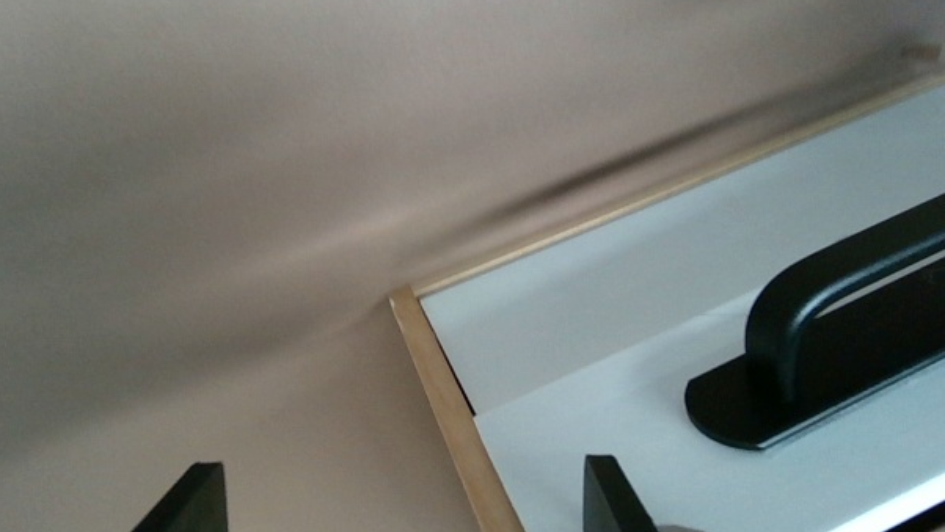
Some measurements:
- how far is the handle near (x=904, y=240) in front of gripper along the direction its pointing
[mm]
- 20 mm.
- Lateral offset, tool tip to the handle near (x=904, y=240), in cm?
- Right: 14.6 cm.
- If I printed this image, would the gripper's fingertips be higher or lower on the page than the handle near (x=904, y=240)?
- Lower.
